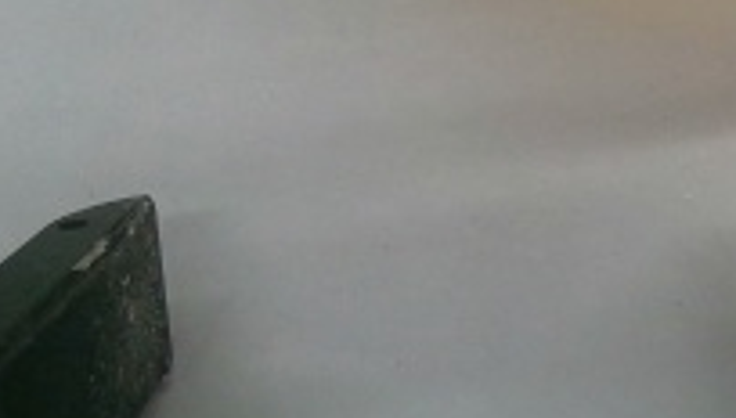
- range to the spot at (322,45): 0.125 meters
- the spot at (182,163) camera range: 0.116 meters
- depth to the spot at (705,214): 0.108 meters
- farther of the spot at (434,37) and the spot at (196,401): the spot at (434,37)
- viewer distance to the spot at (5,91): 0.124 meters
